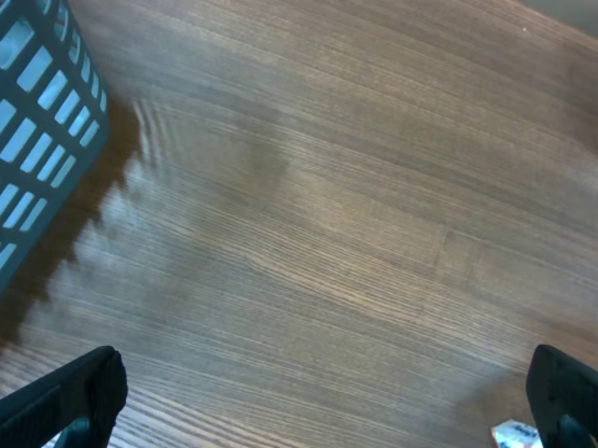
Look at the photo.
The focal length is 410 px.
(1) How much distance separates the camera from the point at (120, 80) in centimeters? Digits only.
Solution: 37.2
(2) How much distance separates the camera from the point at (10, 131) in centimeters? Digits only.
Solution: 22.5
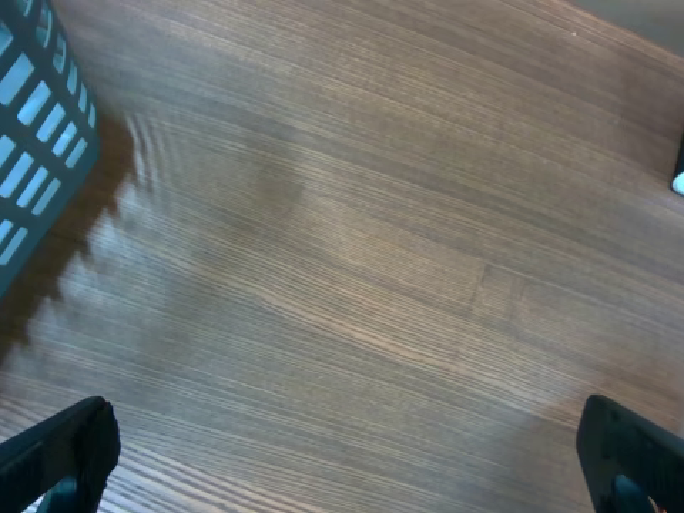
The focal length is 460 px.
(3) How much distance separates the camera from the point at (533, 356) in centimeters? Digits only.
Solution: 37.4
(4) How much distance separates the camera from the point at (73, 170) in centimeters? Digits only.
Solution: 30.9
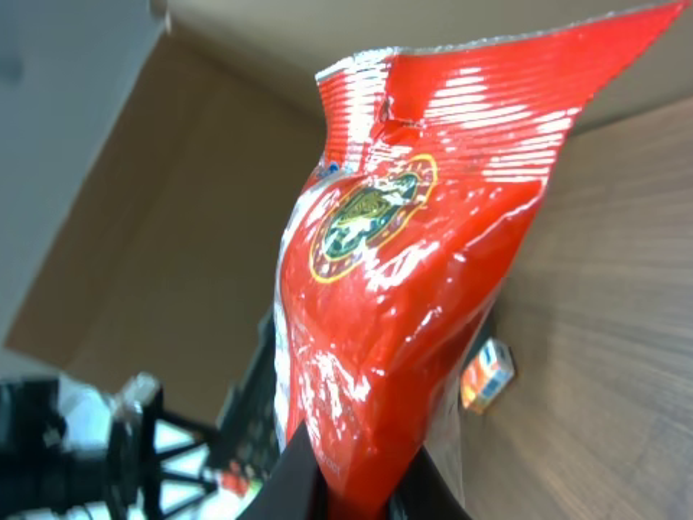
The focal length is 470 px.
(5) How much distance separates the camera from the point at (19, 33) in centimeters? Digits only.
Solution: 193.5
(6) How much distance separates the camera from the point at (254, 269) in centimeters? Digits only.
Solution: 89.8
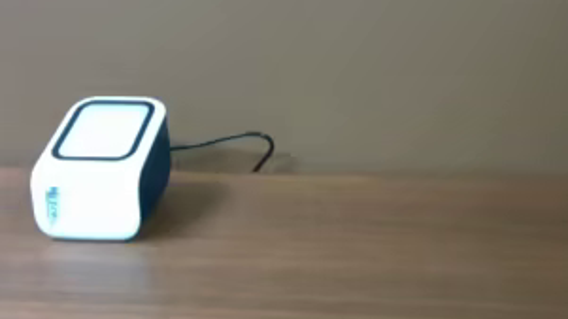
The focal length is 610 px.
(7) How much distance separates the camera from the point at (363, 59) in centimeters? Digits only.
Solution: 60.2
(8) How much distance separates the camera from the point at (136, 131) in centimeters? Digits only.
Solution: 55.3
